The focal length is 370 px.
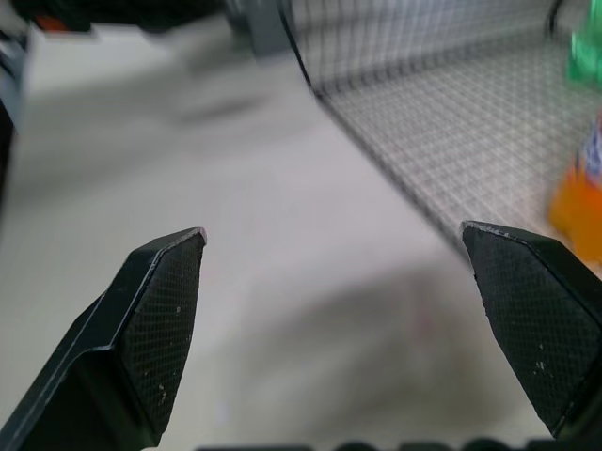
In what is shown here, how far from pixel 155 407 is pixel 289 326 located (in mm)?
96

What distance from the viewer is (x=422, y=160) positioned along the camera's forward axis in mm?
240

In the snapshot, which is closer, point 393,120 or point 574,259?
point 574,259

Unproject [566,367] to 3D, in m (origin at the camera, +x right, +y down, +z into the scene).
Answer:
(0.047, 0.025, 0.064)

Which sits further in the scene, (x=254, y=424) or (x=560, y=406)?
(x=254, y=424)

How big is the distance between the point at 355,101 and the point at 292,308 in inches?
7.44

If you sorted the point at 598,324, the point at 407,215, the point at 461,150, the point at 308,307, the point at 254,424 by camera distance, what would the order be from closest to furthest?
the point at 598,324 < the point at 254,424 < the point at 308,307 < the point at 407,215 < the point at 461,150

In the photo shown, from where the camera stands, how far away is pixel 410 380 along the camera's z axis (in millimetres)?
140

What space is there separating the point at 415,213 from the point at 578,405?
0.151 m

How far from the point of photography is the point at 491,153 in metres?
0.240

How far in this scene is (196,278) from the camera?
9.4 centimetres

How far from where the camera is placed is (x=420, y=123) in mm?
267

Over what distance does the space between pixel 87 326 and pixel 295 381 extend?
10.3 centimetres

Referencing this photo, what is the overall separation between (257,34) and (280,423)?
1.021ft

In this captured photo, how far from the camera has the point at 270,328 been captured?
16.0 cm

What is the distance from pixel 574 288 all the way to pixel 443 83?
0.917ft

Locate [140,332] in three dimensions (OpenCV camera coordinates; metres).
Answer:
(-0.027, 0.018, 0.064)

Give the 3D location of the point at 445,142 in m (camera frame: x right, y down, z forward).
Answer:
(0.101, -0.056, 0.251)

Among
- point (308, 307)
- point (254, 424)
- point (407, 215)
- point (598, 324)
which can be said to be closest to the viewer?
point (598, 324)

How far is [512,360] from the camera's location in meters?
0.082

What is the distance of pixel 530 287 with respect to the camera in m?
0.073

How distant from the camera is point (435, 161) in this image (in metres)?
0.238
